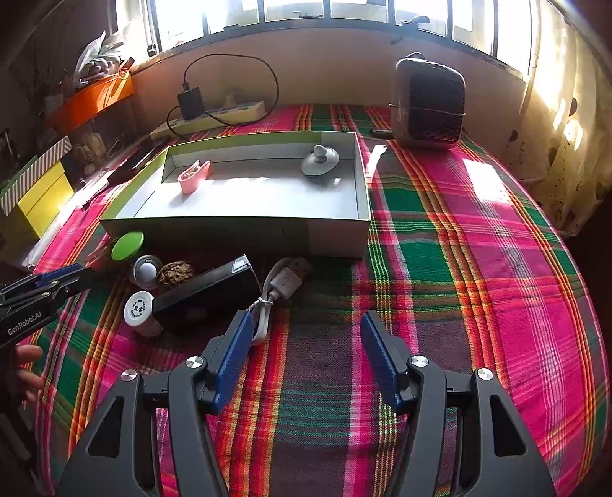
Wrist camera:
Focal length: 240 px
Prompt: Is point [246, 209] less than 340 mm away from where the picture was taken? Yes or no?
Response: yes

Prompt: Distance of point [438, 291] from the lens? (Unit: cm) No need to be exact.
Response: about 14 cm

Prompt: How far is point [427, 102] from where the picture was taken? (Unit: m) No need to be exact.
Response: about 0.22 m

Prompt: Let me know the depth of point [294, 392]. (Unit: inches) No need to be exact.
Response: about 4 in

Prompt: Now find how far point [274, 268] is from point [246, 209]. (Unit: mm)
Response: about 80 mm

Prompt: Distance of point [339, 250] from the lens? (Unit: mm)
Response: about 152 mm

